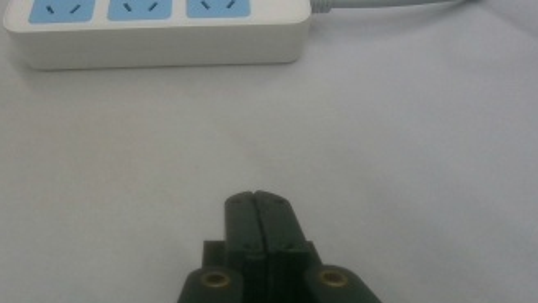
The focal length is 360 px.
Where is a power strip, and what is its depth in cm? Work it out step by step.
Position in the image: (69, 33)
Endpoints: (10, 35), (305, 35)
Span in the image = 305 - 10 = 295 px
Real span ≈ 15.8 cm
Depth = focal length × real span / span in the image = 360 × 15.8 / 295 = 19.3 cm
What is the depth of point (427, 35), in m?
0.223
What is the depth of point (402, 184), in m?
0.177
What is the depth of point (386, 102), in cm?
19.9
